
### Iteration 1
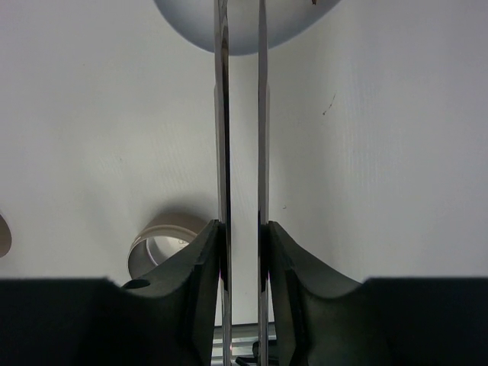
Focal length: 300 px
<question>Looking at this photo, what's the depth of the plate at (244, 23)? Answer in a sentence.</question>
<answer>The z-distance from the camera to the plate at (244, 23) is 284 millimetres.</answer>
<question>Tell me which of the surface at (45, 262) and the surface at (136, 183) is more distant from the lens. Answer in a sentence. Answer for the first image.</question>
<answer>For the surface at (45, 262) versus the surface at (136, 183), the deeper object is the surface at (45, 262).</answer>
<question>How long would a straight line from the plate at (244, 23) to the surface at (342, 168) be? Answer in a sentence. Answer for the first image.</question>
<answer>The segment joining the plate at (244, 23) and the surface at (342, 168) has a length of 187 millimetres.</answer>

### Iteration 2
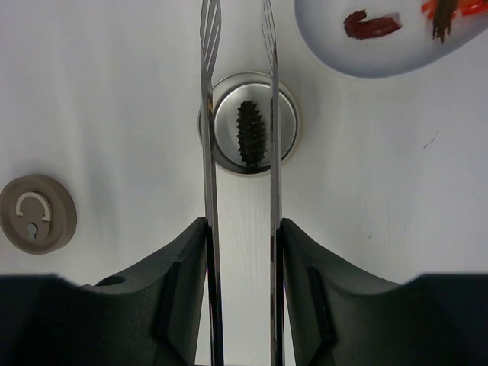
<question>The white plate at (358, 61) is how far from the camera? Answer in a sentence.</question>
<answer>By my estimate, the white plate at (358, 61) is 320 millimetres from the camera.</answer>
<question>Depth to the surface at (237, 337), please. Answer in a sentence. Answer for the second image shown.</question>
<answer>The distance between the lens and the surface at (237, 337) is 412 millimetres.</answer>
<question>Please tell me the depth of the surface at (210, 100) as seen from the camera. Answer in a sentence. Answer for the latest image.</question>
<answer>The depth of the surface at (210, 100) is 368 millimetres.</answer>
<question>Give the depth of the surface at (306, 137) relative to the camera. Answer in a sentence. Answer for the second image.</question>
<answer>The distance between the lens and the surface at (306, 137) is 357 millimetres.</answer>
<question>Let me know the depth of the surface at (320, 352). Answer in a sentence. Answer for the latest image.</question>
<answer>The camera sees the surface at (320, 352) at a depth of 73 millimetres.</answer>
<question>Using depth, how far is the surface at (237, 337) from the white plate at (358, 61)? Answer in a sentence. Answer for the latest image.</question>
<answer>The distance from the surface at (237, 337) to the white plate at (358, 61) is 381 millimetres.</answer>
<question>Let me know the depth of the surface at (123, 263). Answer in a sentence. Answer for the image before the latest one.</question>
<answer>The distance between the lens and the surface at (123, 263) is 435 millimetres.</answer>
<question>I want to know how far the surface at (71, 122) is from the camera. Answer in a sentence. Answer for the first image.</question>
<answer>Measured from the camera, the surface at (71, 122) is 357 millimetres away.</answer>
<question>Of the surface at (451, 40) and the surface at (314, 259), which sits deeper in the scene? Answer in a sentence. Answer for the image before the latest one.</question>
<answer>Of the surface at (451, 40) and the surface at (314, 259), the one farther from the camera is the surface at (451, 40).</answer>
